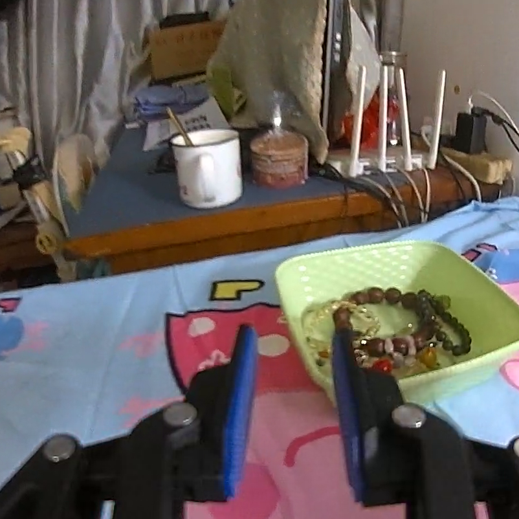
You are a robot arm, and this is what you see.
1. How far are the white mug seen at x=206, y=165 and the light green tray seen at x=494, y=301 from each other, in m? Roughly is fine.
0.35 meters
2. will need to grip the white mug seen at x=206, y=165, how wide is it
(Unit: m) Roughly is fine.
0.08 meters
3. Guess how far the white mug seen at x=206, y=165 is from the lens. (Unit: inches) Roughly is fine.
19 inches
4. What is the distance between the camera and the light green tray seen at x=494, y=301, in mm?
296 millimeters
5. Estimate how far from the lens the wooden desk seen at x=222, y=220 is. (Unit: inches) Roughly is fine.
20 inches
